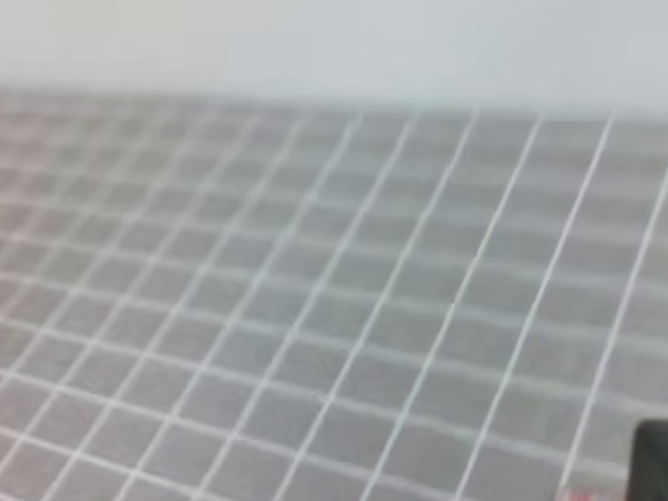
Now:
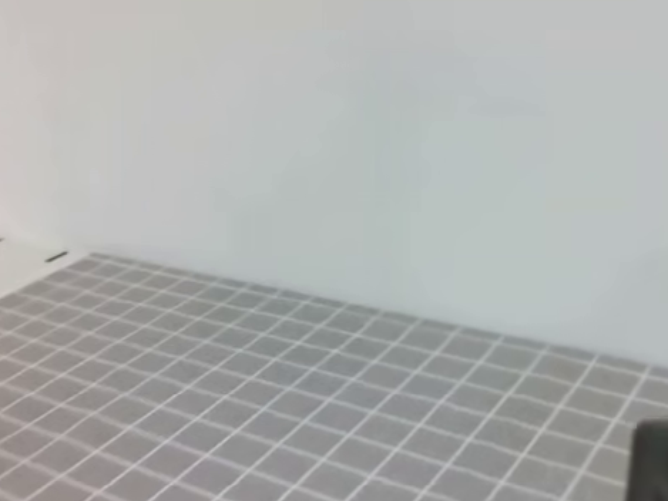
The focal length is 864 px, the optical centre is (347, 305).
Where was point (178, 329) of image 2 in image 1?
[52, 197]
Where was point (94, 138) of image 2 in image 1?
out of view
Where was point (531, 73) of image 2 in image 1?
out of view
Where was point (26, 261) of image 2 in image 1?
out of view
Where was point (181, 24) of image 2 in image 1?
out of view
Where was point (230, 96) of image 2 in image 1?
out of view
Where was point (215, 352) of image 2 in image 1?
[102, 226]
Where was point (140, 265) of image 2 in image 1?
out of view
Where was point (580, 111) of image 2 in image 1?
out of view
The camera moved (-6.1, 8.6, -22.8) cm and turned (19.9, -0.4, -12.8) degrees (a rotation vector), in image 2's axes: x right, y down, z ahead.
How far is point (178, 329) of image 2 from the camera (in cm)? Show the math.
In image 1: (52, 197)
Lens distortion: small
Corrected for the turn = (52, 197) rotated by (-19.9, 0.4, 12.8) degrees = (55, 435)
Shift in x = 55 - 178 = -123 px
Pixels from centre = 55 - 347 = -292 px
Depth = (focal length × move right - pixels from centre × move ahead) / shift = (864 × (-6.1) - (-292) × (-22.8)) / (-123) = (-5270.4 - 6657.6) / (-123) = -11928 / (-123) = 97.0 cm
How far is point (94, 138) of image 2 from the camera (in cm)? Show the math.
In image 1: out of view, so can't triangulate
Depth ≈ 109.6 cm
